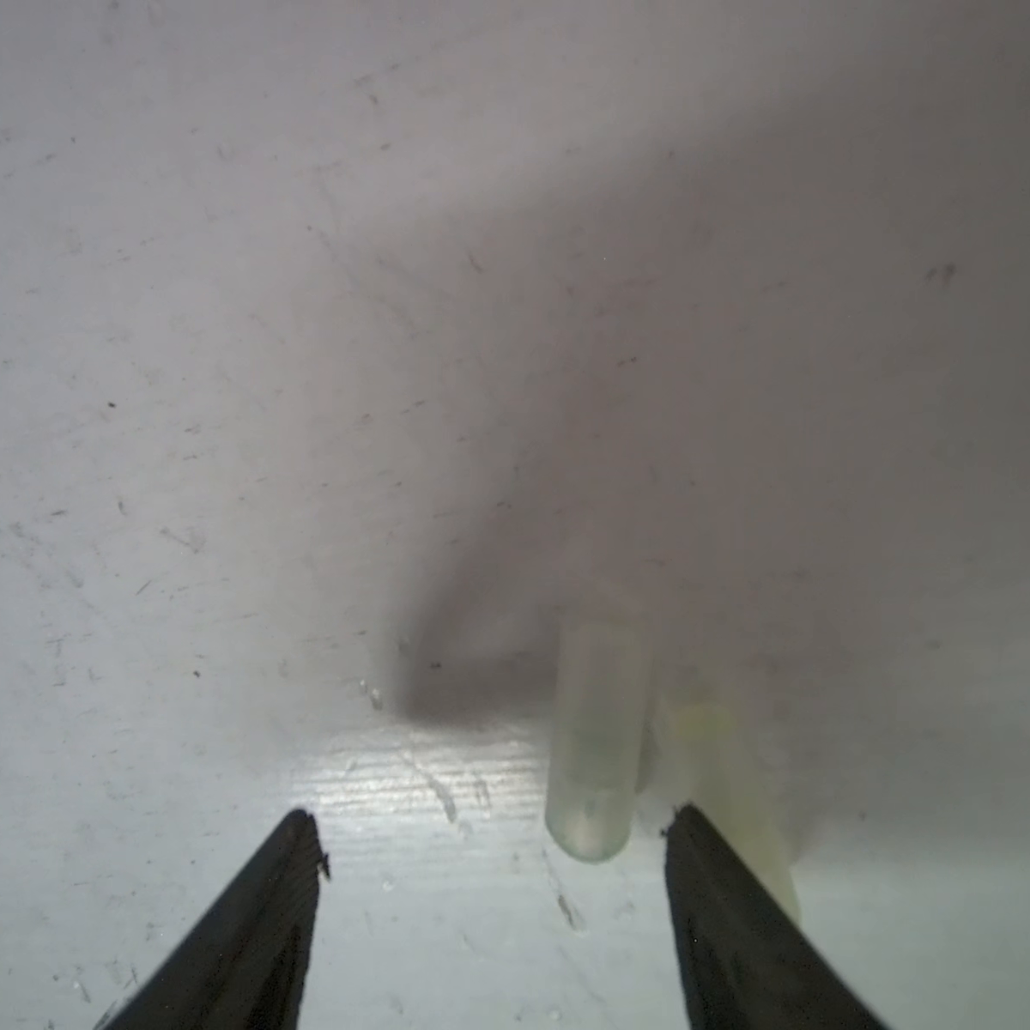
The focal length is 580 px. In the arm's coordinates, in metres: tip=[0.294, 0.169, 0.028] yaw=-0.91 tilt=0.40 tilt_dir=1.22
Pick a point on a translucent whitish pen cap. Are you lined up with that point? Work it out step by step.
Translucent whitish pen cap: at (585, 748)
Where the gripper would land: (509, 769)
Gap right in the picture ≈ 0.014 m
Gap up in the picture ≈ 0.005 m
Picture right, in the arm's axes = (cos(yaw), sin(yaw)) = (cos(-0.91), sin(-0.91)) = (0.614, -0.790)
Picture up, in the arm's axes = (-sin(yaw), cos(yaw)) = (0.790, 0.614)
Move = gap right × picture right + gap up × picture up = 0.014 × (0.614, -0.790) + 0.005 × (0.790, 0.614) = (0.013, -0.008) m
New position = tip + move = (0.294, 0.169) + (0.013, -0.008) = (0.307, 0.161) m
Length of the move = √(0.013² + (-0.008)²) = 0.015 m
Lined up (within 0.02 m)? 0.015 < 0.02, so yes
